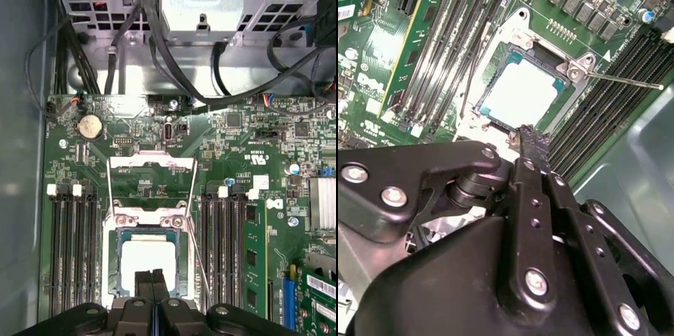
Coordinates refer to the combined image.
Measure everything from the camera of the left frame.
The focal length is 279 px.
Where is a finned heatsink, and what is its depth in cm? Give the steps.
Pixel: (333, 203)
Endpoints: (335, 178), (335, 229)
Size in the image = 229 - 178 = 51 px
Physical size ≈ 4.1 cm
Depth = focal length * physical size / size in the image = 279 * 4.1 / 51 = 22.4 cm
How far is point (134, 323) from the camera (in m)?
0.09
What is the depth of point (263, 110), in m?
0.24
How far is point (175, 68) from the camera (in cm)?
19.0
